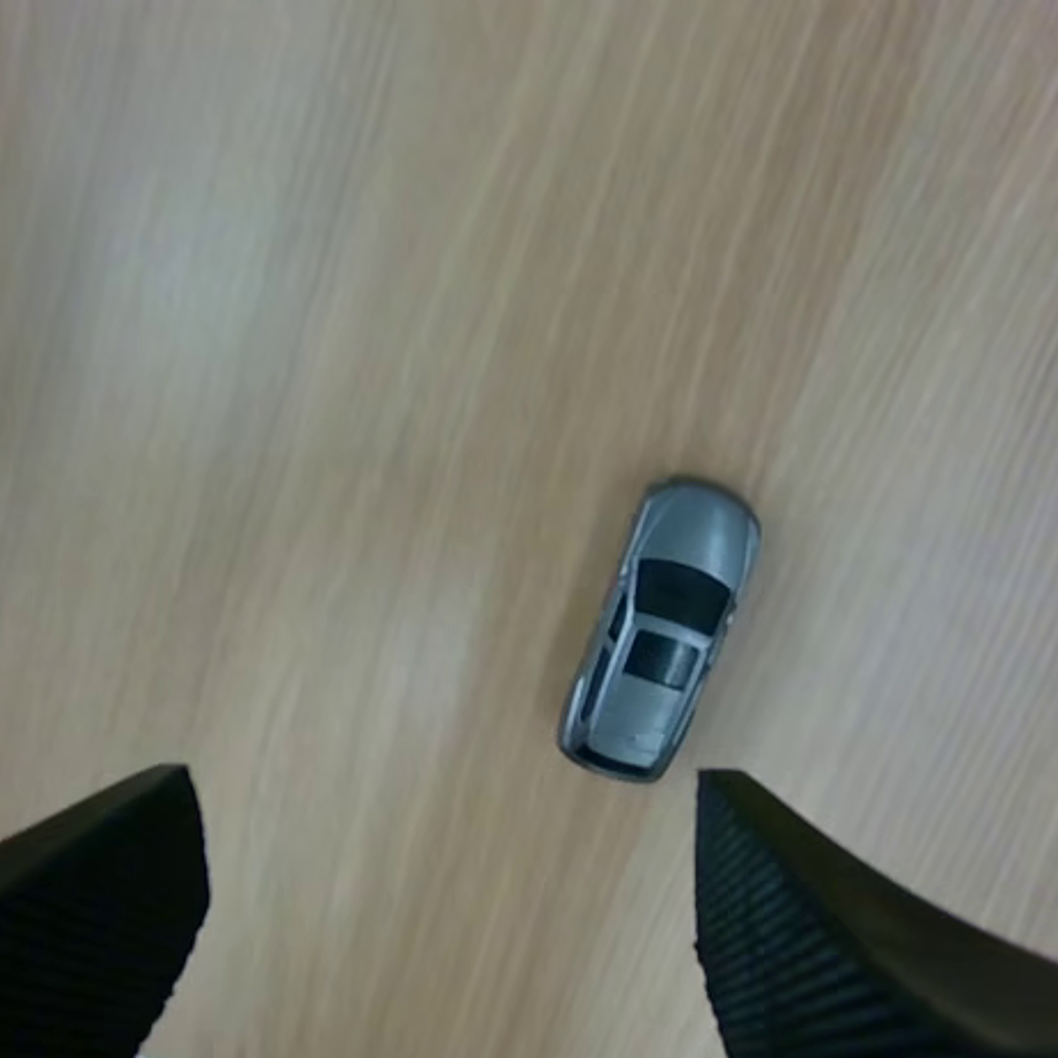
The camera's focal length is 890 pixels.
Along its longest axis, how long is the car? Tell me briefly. I'd put the car at 65 mm.
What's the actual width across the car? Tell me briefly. The car: about 24 mm.
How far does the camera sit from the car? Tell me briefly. Roughly 184 mm from the viewpoint.
